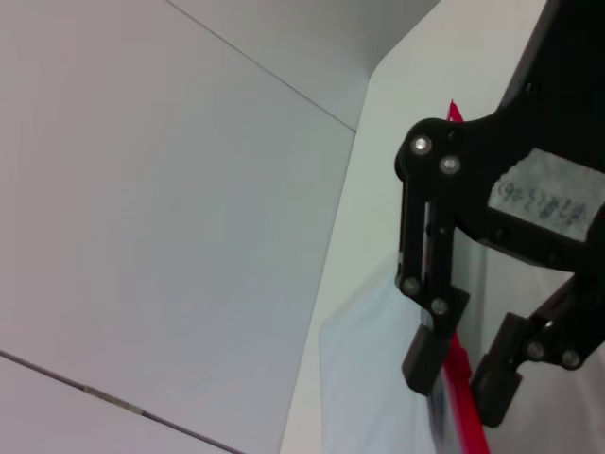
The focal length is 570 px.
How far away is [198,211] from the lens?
56.8 cm

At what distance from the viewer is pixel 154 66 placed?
618mm

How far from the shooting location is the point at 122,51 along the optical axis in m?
0.60

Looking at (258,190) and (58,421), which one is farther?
(258,190)

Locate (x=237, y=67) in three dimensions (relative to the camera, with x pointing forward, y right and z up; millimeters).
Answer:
(690, -70, 194)

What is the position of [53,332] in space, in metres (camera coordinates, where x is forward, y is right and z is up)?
(0.444, -0.185, -0.079)

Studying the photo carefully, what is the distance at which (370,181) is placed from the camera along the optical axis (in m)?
0.62

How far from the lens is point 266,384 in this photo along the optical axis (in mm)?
528

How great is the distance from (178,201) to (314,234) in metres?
0.16

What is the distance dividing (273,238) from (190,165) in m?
0.12

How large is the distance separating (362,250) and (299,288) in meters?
0.09

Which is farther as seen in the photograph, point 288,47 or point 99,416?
point 288,47

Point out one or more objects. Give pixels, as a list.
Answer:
- strip [465,396]

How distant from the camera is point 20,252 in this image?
17.92 inches

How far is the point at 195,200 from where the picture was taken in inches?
22.51

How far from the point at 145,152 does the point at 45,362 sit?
8.72 inches

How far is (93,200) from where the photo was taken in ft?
1.67
